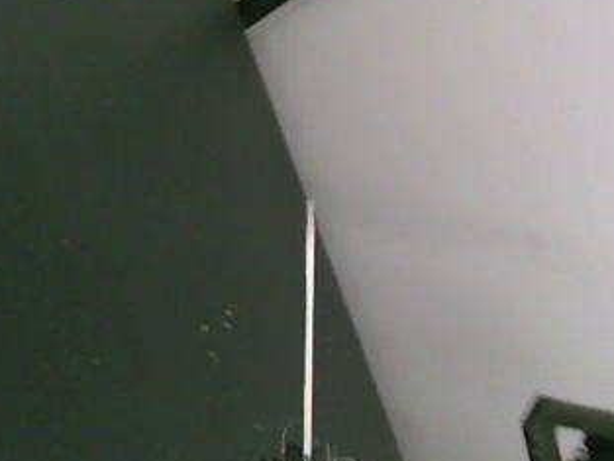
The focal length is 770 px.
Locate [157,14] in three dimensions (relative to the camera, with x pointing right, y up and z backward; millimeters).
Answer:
(-145, 210, -749)

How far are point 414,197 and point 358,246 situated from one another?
0.288 ft

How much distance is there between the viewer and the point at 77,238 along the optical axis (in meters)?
0.519

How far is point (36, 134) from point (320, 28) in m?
0.501

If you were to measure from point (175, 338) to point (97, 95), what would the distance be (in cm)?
20.4

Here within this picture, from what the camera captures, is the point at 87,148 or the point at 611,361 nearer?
the point at 87,148

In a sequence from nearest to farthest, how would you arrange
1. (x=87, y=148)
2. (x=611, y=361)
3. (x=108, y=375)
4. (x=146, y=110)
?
(x=108, y=375)
(x=87, y=148)
(x=146, y=110)
(x=611, y=361)

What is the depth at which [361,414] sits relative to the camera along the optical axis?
73.8 cm

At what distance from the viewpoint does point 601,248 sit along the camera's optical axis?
76.6 centimetres

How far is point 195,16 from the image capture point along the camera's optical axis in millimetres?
815

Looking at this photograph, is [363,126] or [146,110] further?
[363,126]

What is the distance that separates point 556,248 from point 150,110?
1.398ft

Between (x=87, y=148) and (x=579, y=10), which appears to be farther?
(x=579, y=10)

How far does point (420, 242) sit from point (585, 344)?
0.668ft

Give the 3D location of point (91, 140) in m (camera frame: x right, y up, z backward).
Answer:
(-0.162, 0.068, -0.577)

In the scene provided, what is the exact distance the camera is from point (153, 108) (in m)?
0.666

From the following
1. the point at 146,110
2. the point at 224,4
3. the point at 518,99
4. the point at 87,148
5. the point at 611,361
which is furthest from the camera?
the point at 224,4

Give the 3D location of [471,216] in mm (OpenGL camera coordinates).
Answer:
(177, 15, -833)

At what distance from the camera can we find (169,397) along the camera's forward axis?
1.721 feet

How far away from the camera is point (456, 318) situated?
83.1cm

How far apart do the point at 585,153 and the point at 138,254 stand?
1.541 feet

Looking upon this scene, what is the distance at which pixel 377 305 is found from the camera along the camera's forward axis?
0.876m

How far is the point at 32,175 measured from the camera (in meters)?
0.508
